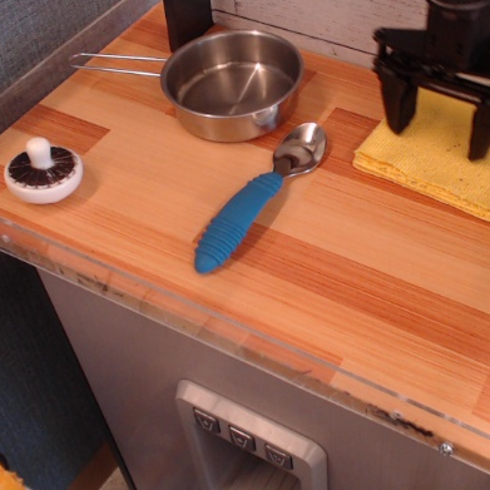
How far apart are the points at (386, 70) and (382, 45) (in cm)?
1.7
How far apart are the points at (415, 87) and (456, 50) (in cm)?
6.7
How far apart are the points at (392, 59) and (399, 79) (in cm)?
1.4
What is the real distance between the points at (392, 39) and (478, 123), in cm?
7.3
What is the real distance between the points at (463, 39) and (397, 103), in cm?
7.1
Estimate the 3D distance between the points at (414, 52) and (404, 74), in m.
0.019
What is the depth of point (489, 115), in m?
0.453
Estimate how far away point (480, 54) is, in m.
0.454
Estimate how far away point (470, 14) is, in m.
0.412
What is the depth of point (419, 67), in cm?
47.6
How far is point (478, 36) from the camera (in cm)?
43.9
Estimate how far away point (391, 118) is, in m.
0.499
